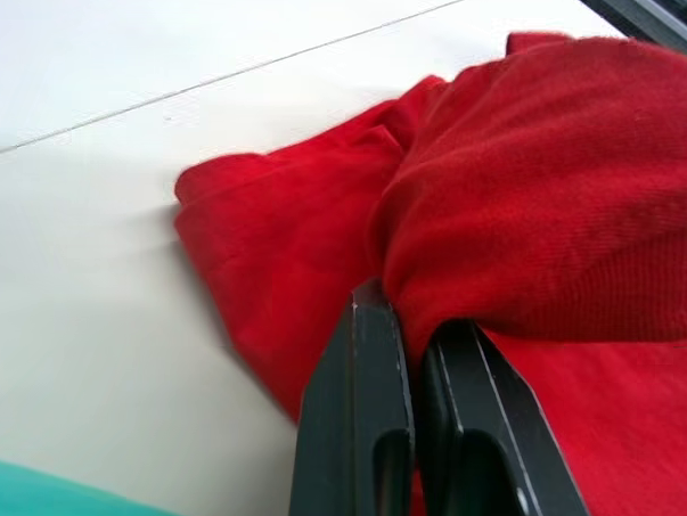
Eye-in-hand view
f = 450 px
- the spot at column 376, row 145 compared to the spot at column 572, row 185, nearer: spot at column 572, row 185
- measured depth of the spot at column 618, row 316 (millimeters): 64
- camera range to the spot at column 580, row 183 (millimeters): 68
- direct distance the spot at column 572, row 185–the spot at column 580, row 183 (millimeters): 1
- the spot at column 463, row 202 depth (from camera) (millimeters): 74
